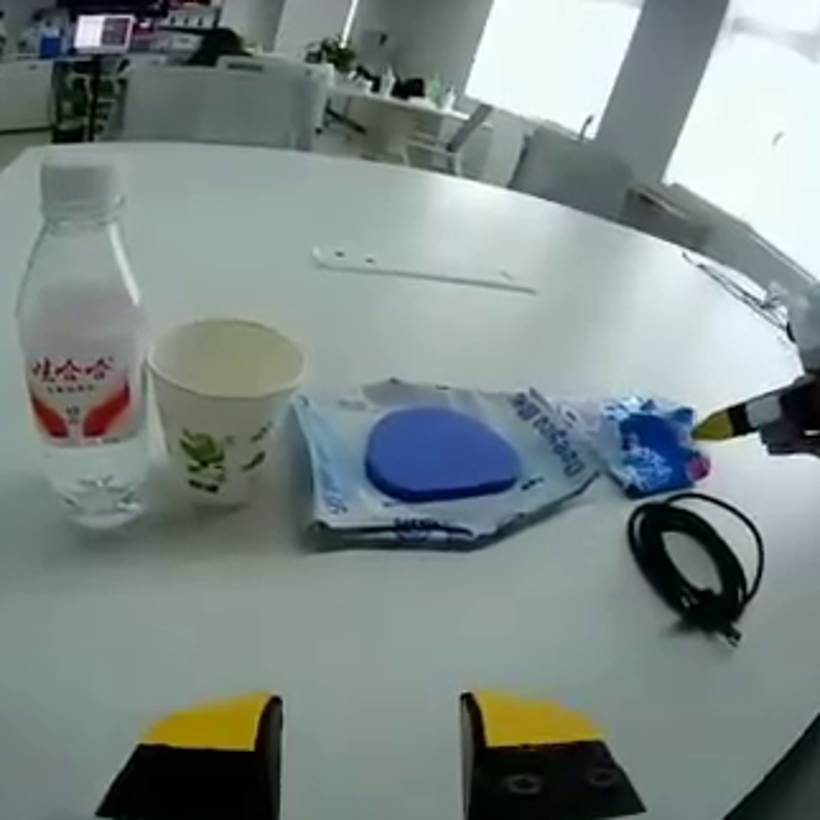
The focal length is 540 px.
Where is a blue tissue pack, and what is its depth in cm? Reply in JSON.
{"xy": [645, 444], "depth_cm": 41.3}
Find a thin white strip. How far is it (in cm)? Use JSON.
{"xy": [421, 266], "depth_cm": 60.3}
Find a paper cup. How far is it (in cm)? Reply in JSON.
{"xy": [222, 403], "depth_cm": 22.2}
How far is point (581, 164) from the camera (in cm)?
196.7
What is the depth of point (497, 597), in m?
0.278
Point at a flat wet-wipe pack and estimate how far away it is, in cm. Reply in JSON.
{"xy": [434, 459], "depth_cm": 33.1}
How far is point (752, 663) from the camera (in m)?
0.279
